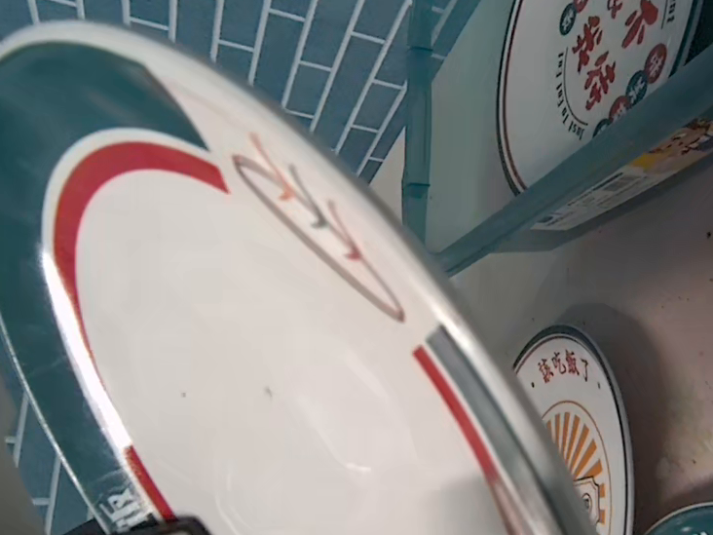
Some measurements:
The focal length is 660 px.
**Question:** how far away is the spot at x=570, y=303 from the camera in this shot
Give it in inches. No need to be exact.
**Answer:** 15

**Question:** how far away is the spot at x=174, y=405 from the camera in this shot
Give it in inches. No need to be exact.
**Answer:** 7

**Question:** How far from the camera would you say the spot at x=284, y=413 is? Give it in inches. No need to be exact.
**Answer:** 6

